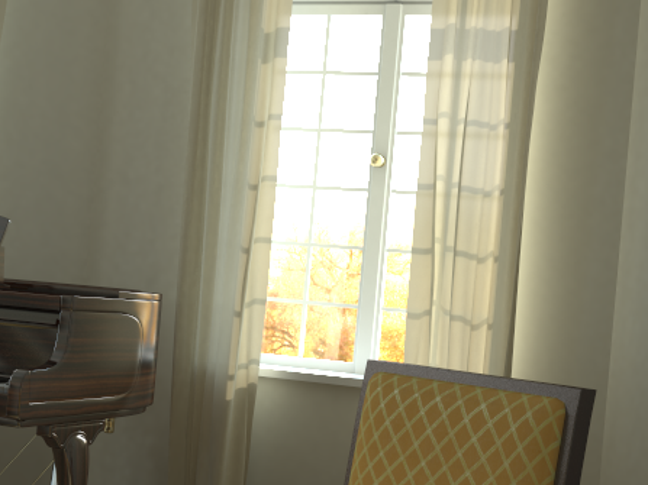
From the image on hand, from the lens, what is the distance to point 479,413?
266 centimetres

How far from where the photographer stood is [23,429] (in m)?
6.47

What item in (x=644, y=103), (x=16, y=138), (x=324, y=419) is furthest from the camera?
(x=16, y=138)

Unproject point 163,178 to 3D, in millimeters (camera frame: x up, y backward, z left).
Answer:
(316, -6466, 801)

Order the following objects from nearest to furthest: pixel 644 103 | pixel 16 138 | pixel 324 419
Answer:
pixel 644 103, pixel 324 419, pixel 16 138

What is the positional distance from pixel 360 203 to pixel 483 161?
928mm

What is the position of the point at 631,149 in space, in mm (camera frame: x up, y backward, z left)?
(403, -5574, -1337)

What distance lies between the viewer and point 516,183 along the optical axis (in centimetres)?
565

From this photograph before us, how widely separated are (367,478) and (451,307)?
9.33 feet

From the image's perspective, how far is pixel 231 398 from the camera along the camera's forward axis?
19.4 feet

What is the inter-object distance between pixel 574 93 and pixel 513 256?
0.78 metres

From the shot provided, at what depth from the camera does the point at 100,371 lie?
4493 mm

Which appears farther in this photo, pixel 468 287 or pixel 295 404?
pixel 295 404

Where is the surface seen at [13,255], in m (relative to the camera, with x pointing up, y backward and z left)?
(-0.07, -6.46, 1.54)

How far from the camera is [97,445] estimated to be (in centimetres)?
650

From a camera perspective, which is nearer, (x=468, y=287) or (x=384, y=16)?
(x=468, y=287)

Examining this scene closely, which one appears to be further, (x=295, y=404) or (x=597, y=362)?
(x=295, y=404)

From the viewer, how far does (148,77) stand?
6.54 meters

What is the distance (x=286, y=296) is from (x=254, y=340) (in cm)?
54

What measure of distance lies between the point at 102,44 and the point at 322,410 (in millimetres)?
2204

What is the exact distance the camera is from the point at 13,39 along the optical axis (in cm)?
647

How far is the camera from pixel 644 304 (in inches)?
212

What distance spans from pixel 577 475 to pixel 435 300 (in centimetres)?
330
